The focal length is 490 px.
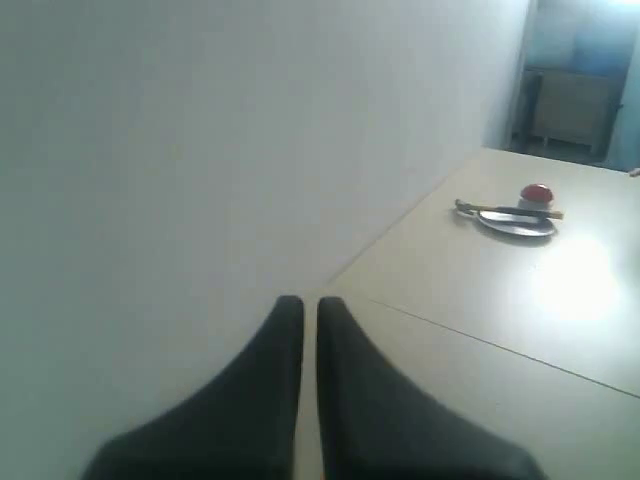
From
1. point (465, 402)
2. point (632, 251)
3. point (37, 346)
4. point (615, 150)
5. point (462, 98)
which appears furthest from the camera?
point (615, 150)

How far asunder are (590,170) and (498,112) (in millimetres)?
388

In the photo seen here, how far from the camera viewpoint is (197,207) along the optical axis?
59.9cm

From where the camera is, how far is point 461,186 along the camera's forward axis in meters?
1.556

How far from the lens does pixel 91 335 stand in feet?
1.668

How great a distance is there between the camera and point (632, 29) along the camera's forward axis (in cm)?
260.8

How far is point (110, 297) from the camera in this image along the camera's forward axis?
0.517 metres

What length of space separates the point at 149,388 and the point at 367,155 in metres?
0.599

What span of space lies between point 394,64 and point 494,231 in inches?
20.62

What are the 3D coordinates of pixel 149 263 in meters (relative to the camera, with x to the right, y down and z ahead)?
(-0.189, 0.051, 0.552)

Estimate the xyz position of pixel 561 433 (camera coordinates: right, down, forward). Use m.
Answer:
(0.335, 0.298, 0.685)

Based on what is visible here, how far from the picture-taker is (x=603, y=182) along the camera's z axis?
1634 mm

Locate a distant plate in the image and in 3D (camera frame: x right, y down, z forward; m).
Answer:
(516, 223), at (0.521, 0.016, 1.302)

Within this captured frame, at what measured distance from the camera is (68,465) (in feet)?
1.746

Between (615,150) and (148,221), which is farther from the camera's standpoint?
(615,150)

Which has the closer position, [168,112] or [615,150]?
[168,112]

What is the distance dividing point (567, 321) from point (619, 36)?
2393 millimetres

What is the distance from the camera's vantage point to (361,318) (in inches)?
35.55
